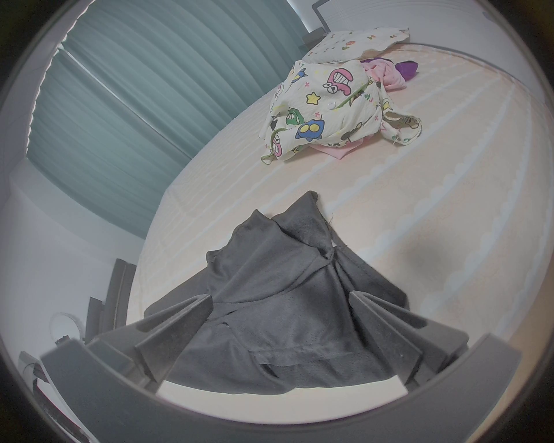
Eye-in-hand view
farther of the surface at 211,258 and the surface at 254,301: the surface at 211,258
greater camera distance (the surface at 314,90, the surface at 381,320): the surface at 314,90
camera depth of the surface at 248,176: 34.8 centimeters
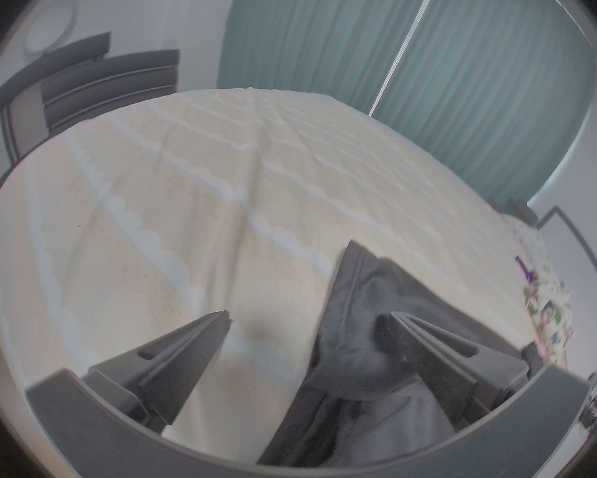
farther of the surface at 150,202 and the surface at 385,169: the surface at 385,169
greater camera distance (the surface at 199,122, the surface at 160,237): the surface at 199,122
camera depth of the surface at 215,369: 7.3 centimeters
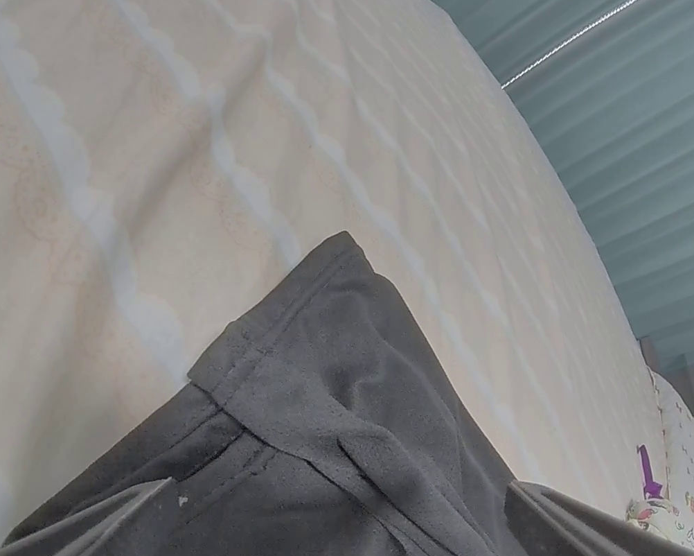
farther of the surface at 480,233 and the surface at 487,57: the surface at 487,57
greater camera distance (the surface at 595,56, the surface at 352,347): the surface at 595,56
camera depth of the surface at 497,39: 121.4 centimeters
